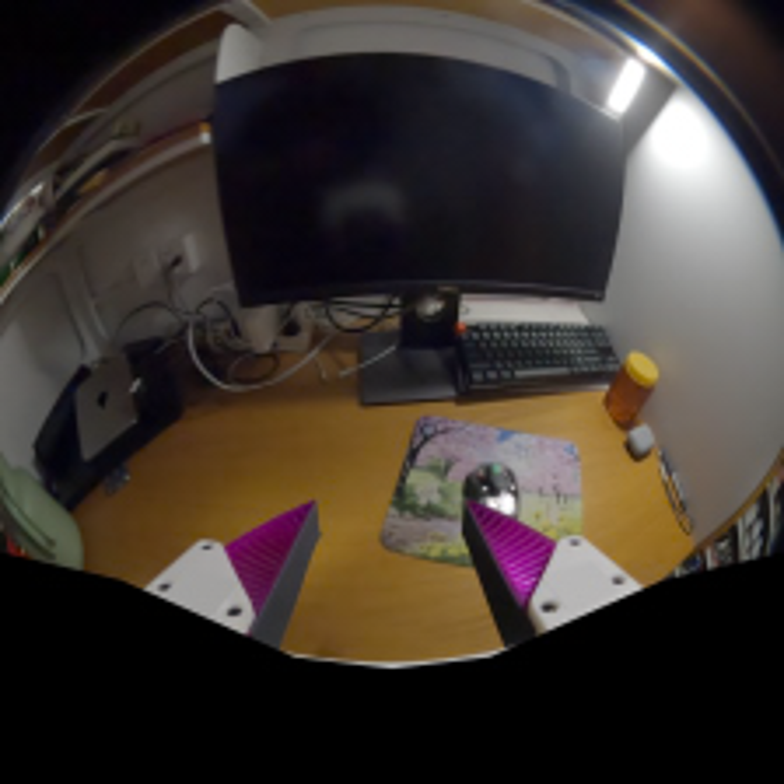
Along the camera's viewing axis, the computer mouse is 0.344 m out.
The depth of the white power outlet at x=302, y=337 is 0.569 m.
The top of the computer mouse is 0.040 m above the table.
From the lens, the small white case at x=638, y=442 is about 0.387 m away.
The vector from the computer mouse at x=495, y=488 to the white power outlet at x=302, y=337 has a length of 0.434 m.
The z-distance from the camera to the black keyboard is 0.483 m.
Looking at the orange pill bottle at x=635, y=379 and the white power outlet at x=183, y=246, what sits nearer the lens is the orange pill bottle.
